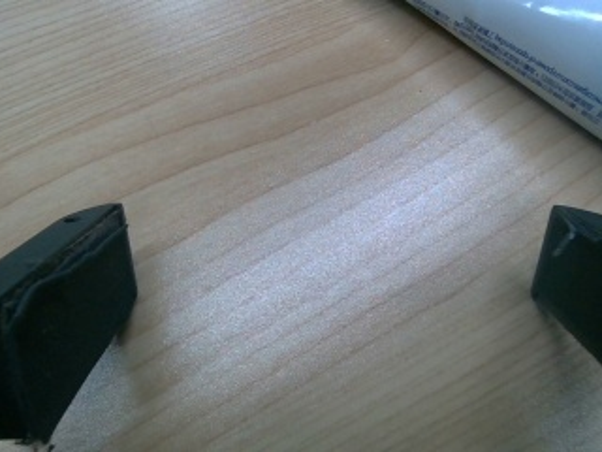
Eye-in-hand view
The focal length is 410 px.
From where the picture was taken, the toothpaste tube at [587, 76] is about 10.3 centimeters away.
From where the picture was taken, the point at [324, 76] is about 12.3 centimeters away.
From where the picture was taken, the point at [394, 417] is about 8.9 centimeters away.
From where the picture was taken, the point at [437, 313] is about 9.8 centimeters away.
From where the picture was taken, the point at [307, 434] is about 8.8 centimeters away.
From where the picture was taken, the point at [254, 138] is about 11.5 centimeters away.
